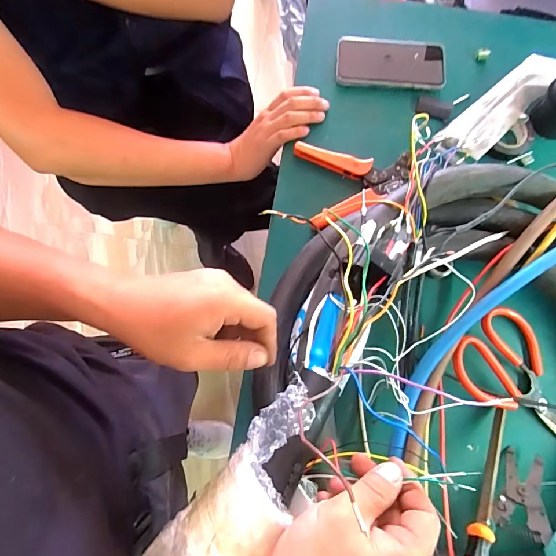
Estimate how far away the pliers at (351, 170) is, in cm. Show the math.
Edge pixels: (293, 154), (410, 154)
Real size across the view ≈ 16.1 cm
Size in the image = 410 − 293 = 117 px
Focal length ≈ 380 px
Depth = focal length × real size ÷ size in the image = 380 × 16.1 ÷ 117 = 52.3 cm
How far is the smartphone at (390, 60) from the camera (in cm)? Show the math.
Edge pixels: (336, 61), (444, 66)
Real size across the view ≈ 16.4 cm
Size in the image = √((444 − 336)² + (66 − 61)²) = 108 px
Depth = focal length × real size ÷ size in the image = 380 × 16.4 ÷ 108 = 57.7 cm
